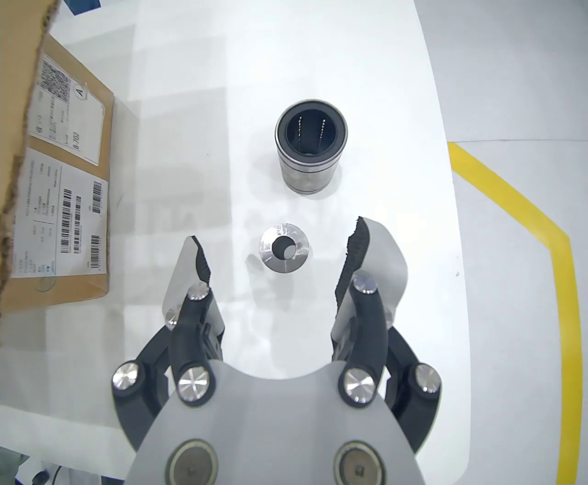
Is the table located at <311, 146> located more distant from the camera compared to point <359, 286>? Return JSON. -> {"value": true}
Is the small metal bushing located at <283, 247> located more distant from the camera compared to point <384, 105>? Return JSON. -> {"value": false}
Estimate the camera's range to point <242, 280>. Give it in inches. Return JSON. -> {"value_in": 8}
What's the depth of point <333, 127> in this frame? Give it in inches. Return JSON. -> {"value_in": 6}
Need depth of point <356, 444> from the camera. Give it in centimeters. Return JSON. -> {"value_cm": 5}
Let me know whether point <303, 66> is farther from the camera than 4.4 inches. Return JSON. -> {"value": true}
